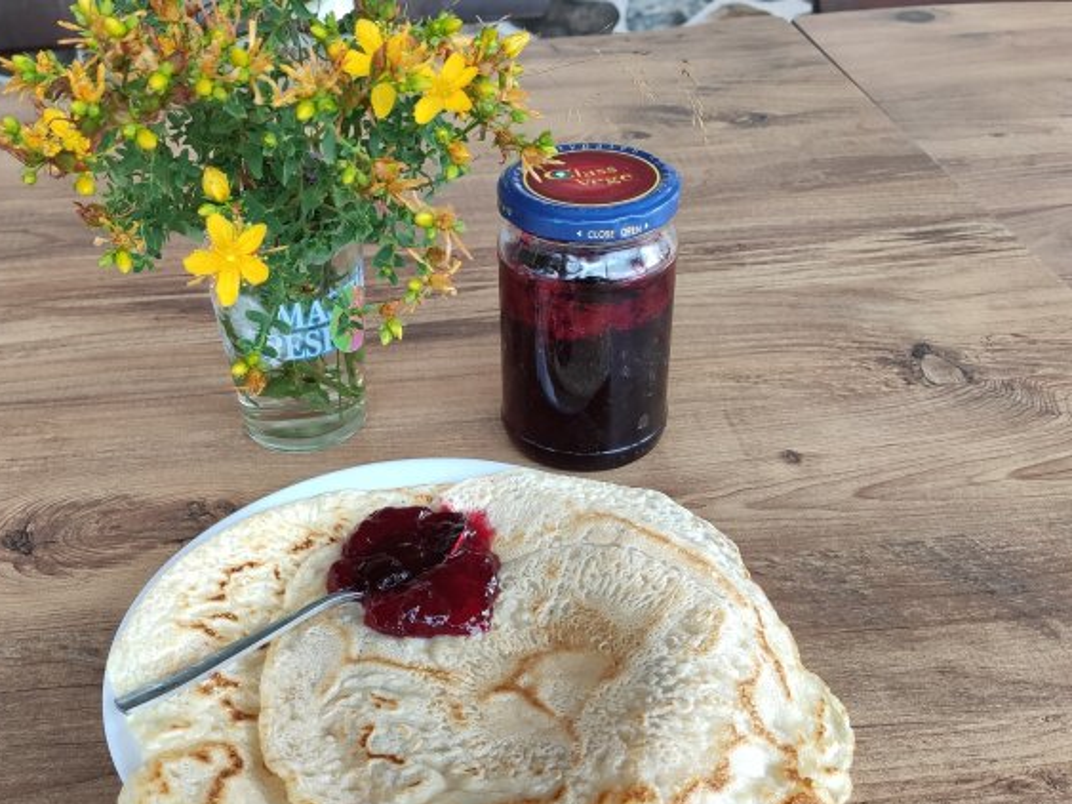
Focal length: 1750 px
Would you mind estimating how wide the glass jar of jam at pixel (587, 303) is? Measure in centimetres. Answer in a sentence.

The glass jar of jam at pixel (587, 303) measures 7.1 cm across.

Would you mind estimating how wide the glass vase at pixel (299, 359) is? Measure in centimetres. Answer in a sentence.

The glass vase at pixel (299, 359) measures 6.2 cm across.

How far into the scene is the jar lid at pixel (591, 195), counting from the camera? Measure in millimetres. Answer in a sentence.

The jar lid at pixel (591, 195) lies at roughly 706 mm from the camera.

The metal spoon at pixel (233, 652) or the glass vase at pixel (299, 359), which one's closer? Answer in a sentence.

Of the glass vase at pixel (299, 359) and the metal spoon at pixel (233, 652), the lower depth value goes to the metal spoon.

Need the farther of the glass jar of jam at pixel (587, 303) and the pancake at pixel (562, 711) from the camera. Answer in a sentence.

Between the glass jar of jam at pixel (587, 303) and the pancake at pixel (562, 711), the more distant from the lens is the glass jar of jam.

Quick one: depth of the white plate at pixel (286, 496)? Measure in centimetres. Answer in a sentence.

The white plate at pixel (286, 496) sits 73.4 cm from the camera.

